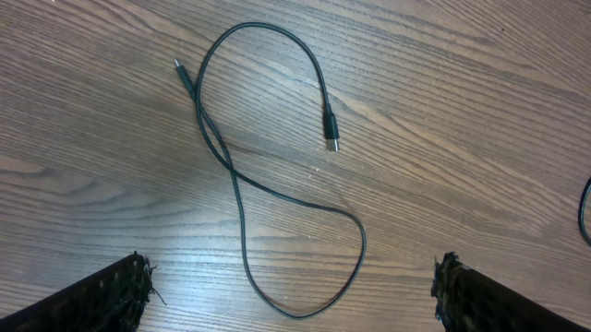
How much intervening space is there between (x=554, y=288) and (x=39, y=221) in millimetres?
688

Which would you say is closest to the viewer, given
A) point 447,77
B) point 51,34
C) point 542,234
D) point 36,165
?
point 51,34

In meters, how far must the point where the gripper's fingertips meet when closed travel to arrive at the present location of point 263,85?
0.229

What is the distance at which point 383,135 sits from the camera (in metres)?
0.334

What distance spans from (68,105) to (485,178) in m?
0.463

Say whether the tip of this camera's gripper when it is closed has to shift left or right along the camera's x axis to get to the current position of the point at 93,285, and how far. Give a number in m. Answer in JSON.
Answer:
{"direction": "left", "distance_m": 0.048}

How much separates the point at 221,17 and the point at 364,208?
251 mm

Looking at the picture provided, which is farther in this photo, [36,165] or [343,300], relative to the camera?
[343,300]

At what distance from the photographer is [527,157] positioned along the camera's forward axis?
388 mm

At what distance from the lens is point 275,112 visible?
0.301m

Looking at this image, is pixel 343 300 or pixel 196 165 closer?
pixel 196 165

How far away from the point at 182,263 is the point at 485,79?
15.68 inches

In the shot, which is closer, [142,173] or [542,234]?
[142,173]

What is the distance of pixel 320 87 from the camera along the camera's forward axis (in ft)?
0.996

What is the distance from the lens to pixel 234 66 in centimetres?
28.1

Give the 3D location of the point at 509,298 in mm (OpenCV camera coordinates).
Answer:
(49, 31, 69)

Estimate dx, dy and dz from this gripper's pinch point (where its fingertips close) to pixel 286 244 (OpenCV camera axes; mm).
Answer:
(-10, 56, 247)

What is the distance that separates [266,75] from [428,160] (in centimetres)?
21.2

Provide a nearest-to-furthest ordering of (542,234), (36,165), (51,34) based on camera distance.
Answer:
(51,34) < (36,165) < (542,234)

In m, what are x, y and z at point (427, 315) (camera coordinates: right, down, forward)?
(0.185, 0.212, 0.421)

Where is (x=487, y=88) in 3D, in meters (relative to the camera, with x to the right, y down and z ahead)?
(0.223, -0.092, 0.348)

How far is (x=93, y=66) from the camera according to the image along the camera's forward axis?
256 mm

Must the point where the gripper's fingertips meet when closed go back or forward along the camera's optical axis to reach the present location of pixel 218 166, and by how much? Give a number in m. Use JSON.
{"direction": "forward", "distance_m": 0.207}

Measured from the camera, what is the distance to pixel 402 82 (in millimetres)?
323

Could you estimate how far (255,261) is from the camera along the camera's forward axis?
1.113ft

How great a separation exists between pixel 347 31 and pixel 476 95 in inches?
6.90

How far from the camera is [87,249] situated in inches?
11.59
